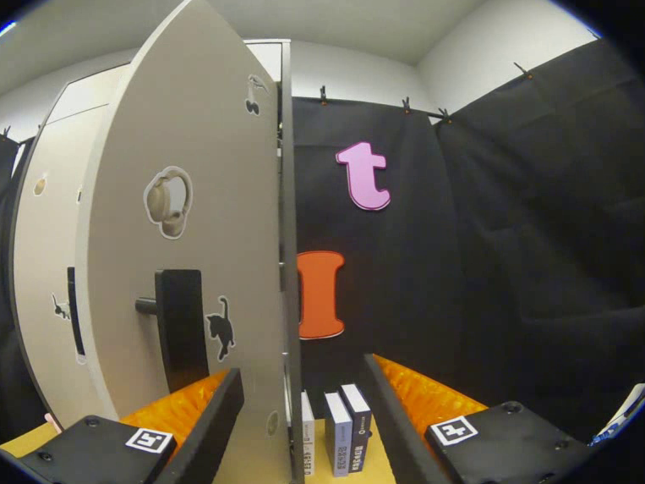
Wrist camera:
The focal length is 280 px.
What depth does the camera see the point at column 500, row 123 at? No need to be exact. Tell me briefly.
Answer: 77 centimeters or so.
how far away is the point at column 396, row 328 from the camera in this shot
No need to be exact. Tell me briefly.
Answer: 89 centimeters or so.
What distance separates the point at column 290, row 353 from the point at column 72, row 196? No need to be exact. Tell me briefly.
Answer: Straight line: 44 centimeters.
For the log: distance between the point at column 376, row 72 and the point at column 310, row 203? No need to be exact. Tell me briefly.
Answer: Best guess: 159 centimeters.
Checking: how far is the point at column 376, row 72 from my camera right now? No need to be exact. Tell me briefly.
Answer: About 165 centimeters.
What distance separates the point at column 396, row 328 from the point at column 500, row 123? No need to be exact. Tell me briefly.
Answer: ~96 centimeters
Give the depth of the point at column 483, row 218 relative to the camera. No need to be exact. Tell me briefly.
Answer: Depth: 88 centimeters.
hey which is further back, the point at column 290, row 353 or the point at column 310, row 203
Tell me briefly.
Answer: That would be the point at column 310, row 203.
